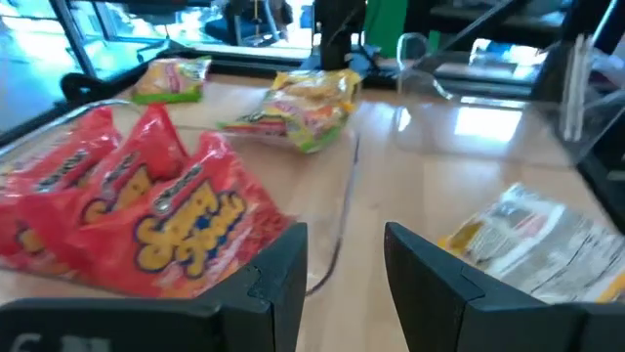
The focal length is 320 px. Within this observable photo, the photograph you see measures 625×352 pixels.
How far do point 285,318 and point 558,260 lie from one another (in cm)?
27.3

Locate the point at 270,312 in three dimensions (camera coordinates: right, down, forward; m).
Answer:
(-0.008, 0.024, 0.056)

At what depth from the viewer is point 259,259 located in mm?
76

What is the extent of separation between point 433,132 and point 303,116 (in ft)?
0.645

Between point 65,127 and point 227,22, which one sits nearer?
point 65,127

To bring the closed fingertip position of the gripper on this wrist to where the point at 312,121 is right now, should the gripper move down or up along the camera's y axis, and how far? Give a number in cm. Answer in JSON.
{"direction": "up", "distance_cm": 9.1}

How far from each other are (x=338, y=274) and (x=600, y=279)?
20.3 cm

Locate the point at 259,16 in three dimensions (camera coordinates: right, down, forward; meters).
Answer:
(-0.415, -1.207, 2.326)

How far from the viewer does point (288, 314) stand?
0.072 meters

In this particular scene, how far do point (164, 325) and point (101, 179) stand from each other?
22.4 cm

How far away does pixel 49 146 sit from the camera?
23.3 centimetres

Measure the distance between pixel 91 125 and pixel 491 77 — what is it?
0.608 meters

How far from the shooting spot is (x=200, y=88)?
0.542 m

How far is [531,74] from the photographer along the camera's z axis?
0.551m

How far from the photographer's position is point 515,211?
27.7 cm

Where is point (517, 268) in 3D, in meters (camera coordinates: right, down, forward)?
(0.162, 0.072, 0.252)

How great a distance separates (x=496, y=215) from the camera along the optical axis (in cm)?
27.7

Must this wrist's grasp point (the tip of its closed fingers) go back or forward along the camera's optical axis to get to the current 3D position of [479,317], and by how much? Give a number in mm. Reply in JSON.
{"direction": "back", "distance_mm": 56}

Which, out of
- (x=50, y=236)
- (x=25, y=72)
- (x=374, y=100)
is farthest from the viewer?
(x=25, y=72)

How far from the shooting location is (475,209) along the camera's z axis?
1.101ft

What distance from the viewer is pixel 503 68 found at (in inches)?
22.50

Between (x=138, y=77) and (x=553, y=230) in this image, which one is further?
(x=138, y=77)

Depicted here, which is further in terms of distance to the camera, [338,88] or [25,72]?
[25,72]

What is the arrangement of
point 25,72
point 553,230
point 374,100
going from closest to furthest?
point 553,230 → point 374,100 → point 25,72

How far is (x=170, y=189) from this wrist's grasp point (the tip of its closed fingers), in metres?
0.146

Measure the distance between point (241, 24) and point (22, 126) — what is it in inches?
80.26

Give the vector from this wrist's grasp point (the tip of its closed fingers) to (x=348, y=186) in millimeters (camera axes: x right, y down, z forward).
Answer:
(28, -11, 257)
